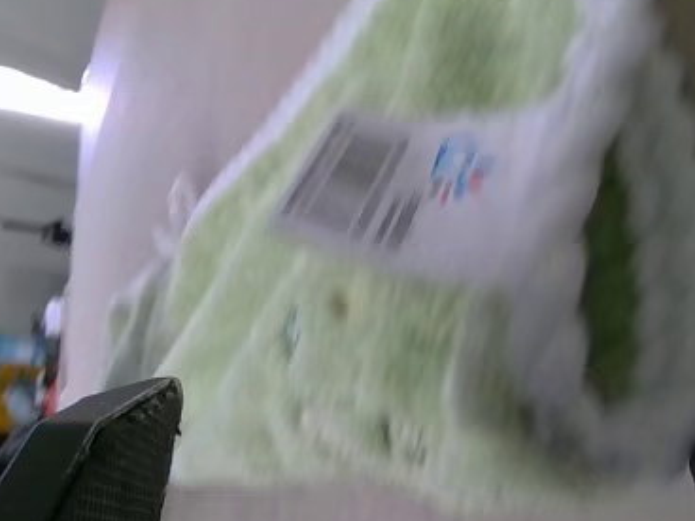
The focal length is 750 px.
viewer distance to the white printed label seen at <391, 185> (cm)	11.2
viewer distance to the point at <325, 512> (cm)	19.6
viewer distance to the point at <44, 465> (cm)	6.8
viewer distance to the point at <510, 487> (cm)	8.3
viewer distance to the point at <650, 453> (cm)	8.3
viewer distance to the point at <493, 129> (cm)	10.5
